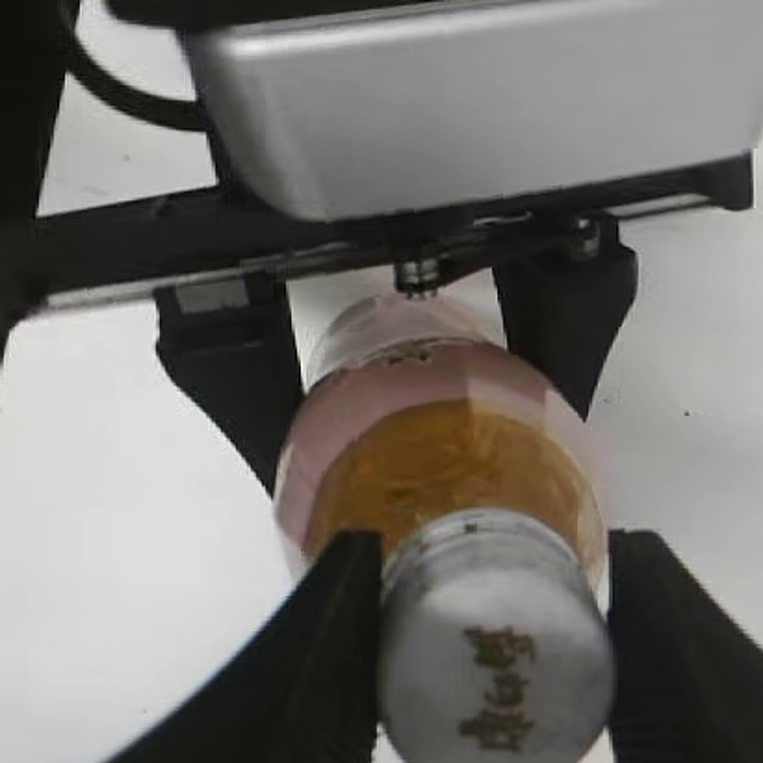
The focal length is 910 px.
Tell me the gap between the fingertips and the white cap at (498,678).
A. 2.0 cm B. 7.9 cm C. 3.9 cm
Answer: A
